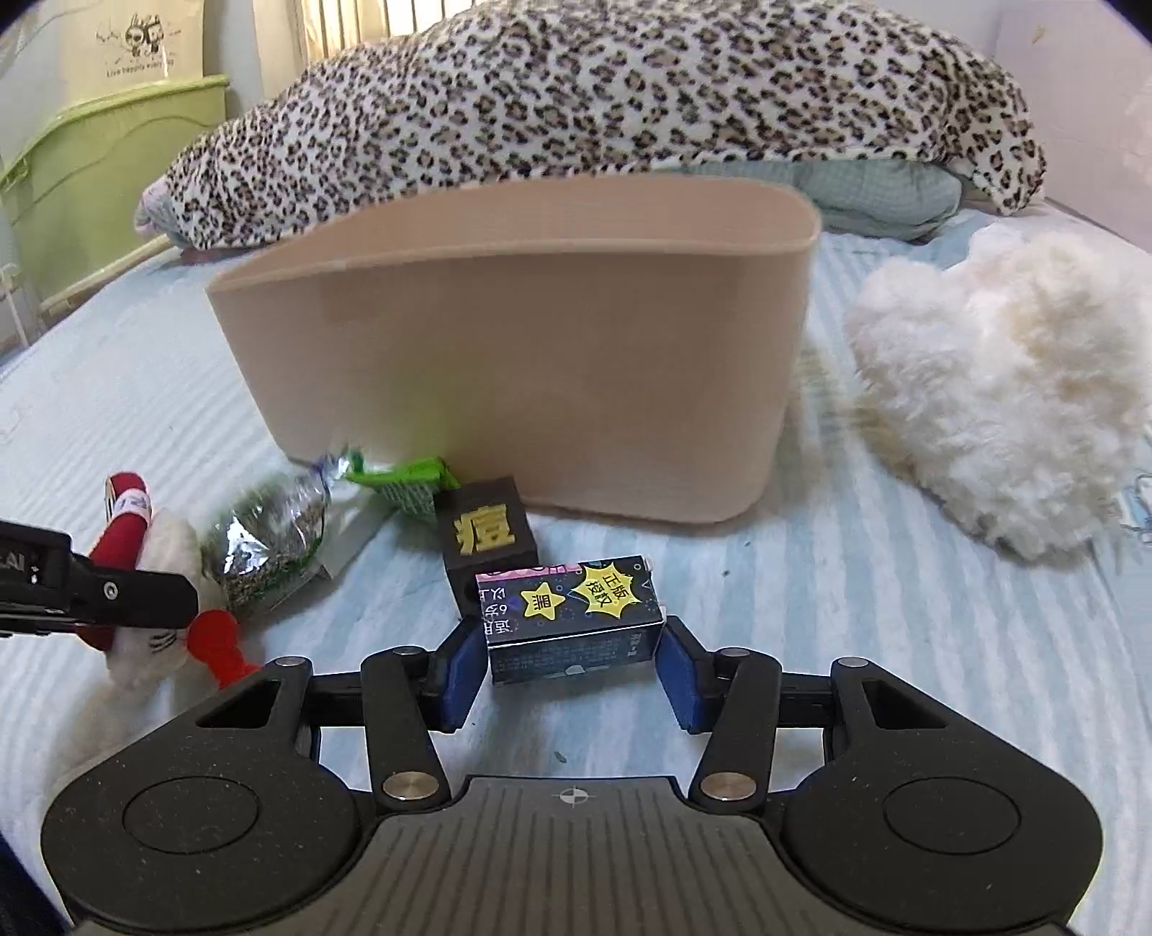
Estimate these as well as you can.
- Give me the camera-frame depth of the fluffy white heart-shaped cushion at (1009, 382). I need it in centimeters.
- 16.4 cm
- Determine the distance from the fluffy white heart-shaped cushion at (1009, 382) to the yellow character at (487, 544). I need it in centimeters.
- 21.9 cm
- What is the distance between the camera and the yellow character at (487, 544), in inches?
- 7.1 in
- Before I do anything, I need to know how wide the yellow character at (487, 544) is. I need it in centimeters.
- 1.9 cm
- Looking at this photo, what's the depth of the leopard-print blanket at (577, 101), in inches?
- 20.6 in
